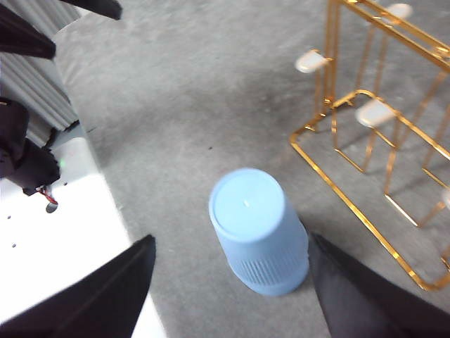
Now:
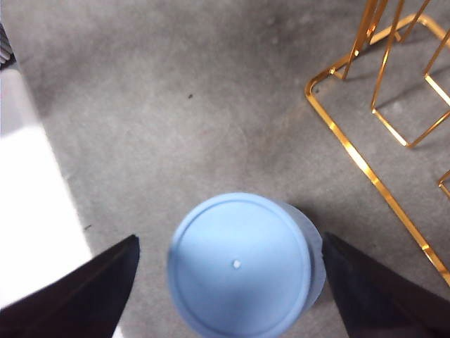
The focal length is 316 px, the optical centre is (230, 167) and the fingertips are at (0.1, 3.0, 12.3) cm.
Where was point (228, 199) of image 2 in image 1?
[237, 174]
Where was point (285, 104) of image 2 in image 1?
[277, 150]
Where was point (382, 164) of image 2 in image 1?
[346, 185]
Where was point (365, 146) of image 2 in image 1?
[334, 174]
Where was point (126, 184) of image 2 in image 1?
[164, 210]
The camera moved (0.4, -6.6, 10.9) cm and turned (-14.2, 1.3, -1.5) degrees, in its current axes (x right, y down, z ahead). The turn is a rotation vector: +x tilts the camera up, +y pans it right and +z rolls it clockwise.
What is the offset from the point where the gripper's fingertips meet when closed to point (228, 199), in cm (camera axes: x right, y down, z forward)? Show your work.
In image 1: (237, 174)
Lens distortion: small
Corrected for the turn = (237, 174) rotated by (14.2, -1.3, 1.5) degrees = (231, 95)
Parallax in y = 95 - 199 = -104 px
Pixels from centre = 95 - 167 = -72 px
Depth = (focal length * move down - pixels from centre * move ahead) / parallax = (316 * (-6.6) - (-72) * 10.9) / (-104) = (-2085.6 - (-784.8)) / (-104) = -1300.8 / (-104) = 12.5 cm
Right of the camera = (x - centre x) * depth / focal length = (228 - 230) * 12.5 / 316 = -0.1 cm
Down from the camera = (y - centre y) * depth / focal length = (199 - 167) * 12.5 / 316 = 1.3 cm
Offset = (right, down, depth) - fingertips = (-0.1, 1.3, 12.5) - (0.1, 3.0, 12.3) = (-0.2, -1.7, 0.2) cm
If I closed now, would that point be between the fingertips? maybe
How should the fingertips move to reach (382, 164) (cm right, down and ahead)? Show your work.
In image 1: (346, 185)
Lens distortion: small
Corrected for the turn = (346, 185) rotated by (14.2, -1.3, 1.5) degrees = (340, 109)
Parallax in y = 109 - 164 = -55 px
Pixels from centre = 109 - 167 = -58 px
Depth = (focal length * move down - pixels from centre * move ahead) / parallax = (316 * (-6.6) - (-58) * 10.9) / (-55) = (-2085.6 - (-632.2)) / (-55) = -1453.4 / (-55) = 26.4 cm
Right of the camera: about 12.6 cm
Down from the camera: about -0.3 cm
Offset = (right, down, depth) - fingertips = (12.6, -0.3, 26.4) - (0.1, 3.0, 12.3) = (12.5, -3.3, 14.1) cm
If I closed now, would that point be between the fingertips? no
